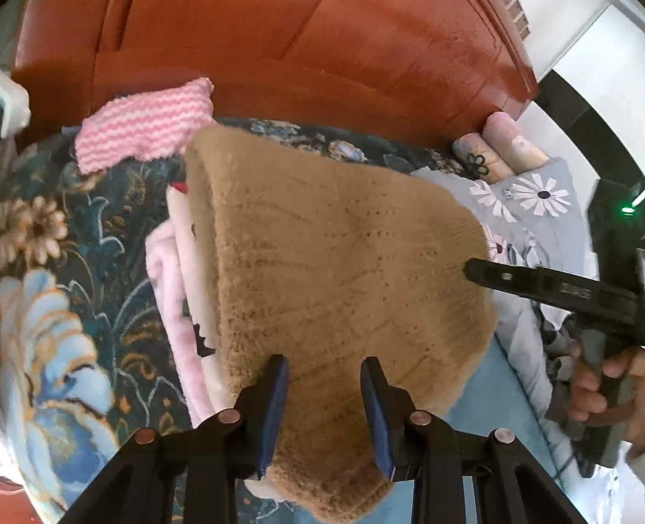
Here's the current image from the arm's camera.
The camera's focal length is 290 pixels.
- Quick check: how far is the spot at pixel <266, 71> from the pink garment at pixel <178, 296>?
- Close to 39.7 cm.
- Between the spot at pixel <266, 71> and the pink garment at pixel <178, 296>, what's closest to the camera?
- Looks like the pink garment at pixel <178, 296>.
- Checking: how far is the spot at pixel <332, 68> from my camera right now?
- About 43.1 cm from the camera.
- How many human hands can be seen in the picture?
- One hand is visible, at the right side.
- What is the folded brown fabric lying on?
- It is lying on the bed, over the flowered bedding.
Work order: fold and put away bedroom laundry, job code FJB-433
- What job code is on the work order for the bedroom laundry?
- The job code is FJB-433.
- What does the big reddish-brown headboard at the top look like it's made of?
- Polished wood
